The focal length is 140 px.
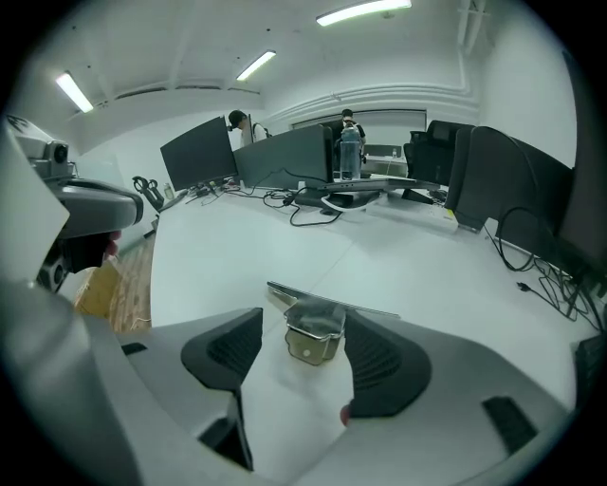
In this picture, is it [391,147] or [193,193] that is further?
[391,147]

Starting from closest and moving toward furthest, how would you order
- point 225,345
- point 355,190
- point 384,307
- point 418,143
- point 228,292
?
1. point 225,345
2. point 384,307
3. point 228,292
4. point 355,190
5. point 418,143

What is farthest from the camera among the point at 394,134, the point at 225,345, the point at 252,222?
the point at 394,134

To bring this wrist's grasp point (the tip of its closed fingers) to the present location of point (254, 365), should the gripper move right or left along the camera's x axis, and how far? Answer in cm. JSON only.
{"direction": "left", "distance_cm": 4.6}

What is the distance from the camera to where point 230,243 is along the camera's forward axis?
1.091 feet

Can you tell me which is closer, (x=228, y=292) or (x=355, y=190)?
(x=228, y=292)

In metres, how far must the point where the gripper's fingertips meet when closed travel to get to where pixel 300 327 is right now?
0.030

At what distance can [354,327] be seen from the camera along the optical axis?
7.7cm

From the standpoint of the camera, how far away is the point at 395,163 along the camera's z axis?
7.351ft

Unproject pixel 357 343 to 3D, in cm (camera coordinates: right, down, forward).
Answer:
(3.1, 6.1, 7.1)

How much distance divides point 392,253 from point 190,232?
604 mm

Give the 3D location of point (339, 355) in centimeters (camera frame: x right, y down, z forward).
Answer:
(3.6, 12.0, 12.3)

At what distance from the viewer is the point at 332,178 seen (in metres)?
0.507

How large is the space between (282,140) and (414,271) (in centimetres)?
61.1

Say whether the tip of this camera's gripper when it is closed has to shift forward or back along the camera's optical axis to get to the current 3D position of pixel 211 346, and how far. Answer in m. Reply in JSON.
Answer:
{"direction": "back", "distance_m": 0.063}

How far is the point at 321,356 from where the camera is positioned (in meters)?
0.114

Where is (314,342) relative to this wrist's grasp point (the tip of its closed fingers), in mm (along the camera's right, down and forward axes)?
(16, 40, 8)

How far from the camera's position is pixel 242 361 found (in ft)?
0.210

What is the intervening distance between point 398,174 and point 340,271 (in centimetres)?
340.4

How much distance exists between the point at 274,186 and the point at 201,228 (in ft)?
1.296

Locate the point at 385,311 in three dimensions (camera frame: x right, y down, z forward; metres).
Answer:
(0.102, 0.090, 0.154)

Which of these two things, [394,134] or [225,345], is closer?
[225,345]

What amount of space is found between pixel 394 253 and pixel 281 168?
0.559 metres

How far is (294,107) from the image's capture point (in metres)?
2.878

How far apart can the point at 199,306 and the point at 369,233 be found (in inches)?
13.79

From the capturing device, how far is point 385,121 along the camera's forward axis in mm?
2326

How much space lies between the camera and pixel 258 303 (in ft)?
0.617
